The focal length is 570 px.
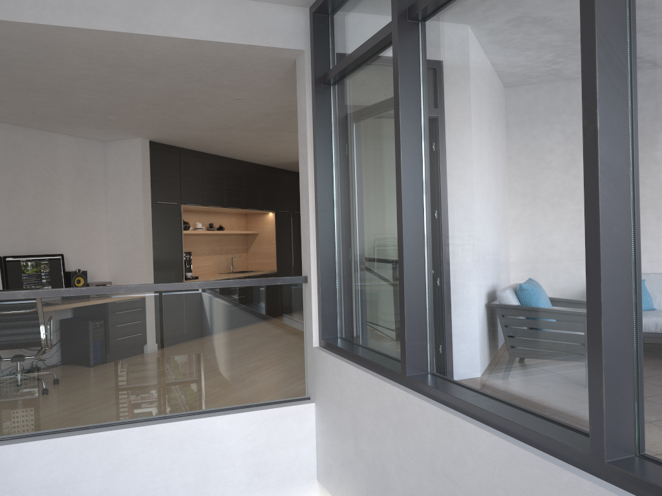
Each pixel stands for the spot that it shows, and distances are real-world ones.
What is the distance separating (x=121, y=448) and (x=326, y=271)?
1.75 m

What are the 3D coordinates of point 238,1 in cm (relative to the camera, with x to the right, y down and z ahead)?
(-63, -166, 387)

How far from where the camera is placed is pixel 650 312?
1.72 metres

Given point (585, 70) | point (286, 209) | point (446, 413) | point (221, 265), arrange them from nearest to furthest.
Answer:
point (585, 70) → point (446, 413) → point (221, 265) → point (286, 209)

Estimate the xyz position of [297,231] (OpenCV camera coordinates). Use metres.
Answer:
(-0.65, -0.32, 11.02)

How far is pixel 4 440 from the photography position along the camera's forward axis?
11.3ft

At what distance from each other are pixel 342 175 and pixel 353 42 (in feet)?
2.82

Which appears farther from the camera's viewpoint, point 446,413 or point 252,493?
point 252,493

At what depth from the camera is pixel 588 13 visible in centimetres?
174

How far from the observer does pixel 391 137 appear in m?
3.23

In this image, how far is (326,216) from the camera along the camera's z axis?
13.3 feet

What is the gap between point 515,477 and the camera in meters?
2.06

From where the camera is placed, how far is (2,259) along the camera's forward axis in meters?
5.96

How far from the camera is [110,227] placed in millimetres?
7385

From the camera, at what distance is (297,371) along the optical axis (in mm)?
4137

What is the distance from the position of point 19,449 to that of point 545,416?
9.81 ft

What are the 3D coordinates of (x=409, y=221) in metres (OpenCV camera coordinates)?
(0.40, -0.13, 2.89)

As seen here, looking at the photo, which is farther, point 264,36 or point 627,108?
point 264,36

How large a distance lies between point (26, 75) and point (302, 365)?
309 cm

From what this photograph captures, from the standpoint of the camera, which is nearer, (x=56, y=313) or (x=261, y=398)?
(x=56, y=313)

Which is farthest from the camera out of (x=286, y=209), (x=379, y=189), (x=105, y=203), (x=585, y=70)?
(x=286, y=209)

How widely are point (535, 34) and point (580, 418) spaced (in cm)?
140

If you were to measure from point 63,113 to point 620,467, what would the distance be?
18.8 ft
